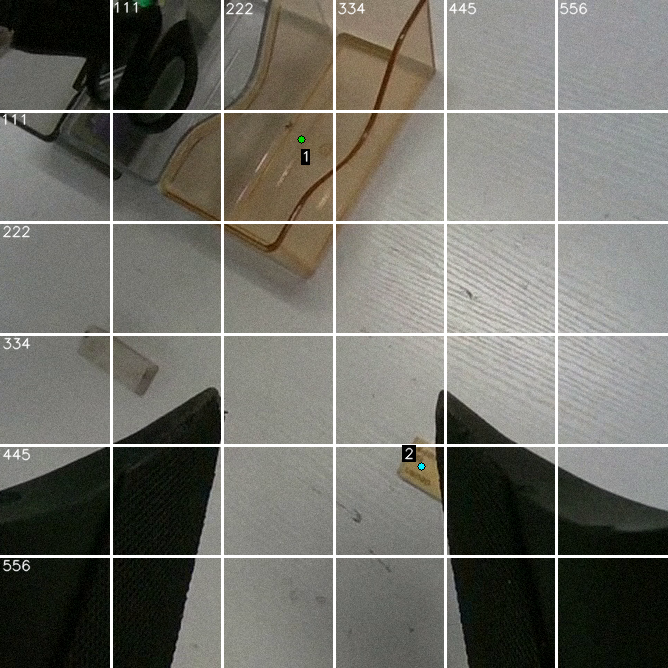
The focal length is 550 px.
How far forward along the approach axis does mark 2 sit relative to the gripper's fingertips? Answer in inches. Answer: 2
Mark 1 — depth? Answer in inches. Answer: 14
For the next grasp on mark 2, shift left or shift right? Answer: right
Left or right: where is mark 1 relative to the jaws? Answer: left
